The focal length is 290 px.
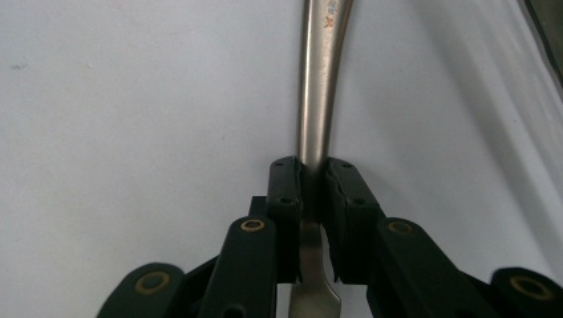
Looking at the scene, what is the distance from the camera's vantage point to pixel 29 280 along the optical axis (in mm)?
106

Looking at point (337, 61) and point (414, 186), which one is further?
point (414, 186)

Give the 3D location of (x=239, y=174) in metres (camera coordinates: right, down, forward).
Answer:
(-0.014, 0.005, 0.101)

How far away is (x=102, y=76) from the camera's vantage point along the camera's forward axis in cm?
9.3

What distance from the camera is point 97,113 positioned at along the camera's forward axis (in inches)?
3.73

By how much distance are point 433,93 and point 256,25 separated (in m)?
0.063

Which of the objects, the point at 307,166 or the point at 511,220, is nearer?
the point at 307,166

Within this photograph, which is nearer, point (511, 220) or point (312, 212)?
point (312, 212)

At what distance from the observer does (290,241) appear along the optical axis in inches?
2.85

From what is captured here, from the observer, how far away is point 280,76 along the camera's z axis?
0.311ft

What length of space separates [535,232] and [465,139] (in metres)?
0.049

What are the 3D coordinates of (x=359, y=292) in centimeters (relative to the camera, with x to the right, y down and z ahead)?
(2.6, 4.4, 9.6)

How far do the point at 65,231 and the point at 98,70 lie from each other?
5.8 cm

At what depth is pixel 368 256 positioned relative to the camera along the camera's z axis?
73 millimetres

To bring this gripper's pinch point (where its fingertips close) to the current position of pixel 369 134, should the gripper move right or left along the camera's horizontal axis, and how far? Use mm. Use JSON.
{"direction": "right", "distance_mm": 22}

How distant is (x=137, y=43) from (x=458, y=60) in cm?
10.5

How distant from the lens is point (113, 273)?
10.7cm

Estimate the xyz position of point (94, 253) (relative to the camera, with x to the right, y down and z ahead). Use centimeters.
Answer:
(-6.8, 3.4, 10.5)

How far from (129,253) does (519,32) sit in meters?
0.156

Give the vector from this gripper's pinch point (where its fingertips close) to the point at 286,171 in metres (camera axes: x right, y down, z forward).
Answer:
(-0.007, -0.005, -0.031)

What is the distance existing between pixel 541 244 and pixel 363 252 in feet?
0.293

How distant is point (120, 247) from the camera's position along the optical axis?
10.5 centimetres

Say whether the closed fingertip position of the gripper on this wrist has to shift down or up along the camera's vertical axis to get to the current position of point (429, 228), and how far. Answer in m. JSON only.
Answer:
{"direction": "down", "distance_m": 0.018}

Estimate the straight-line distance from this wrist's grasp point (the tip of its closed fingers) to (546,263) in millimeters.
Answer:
101

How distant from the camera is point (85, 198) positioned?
0.329ft
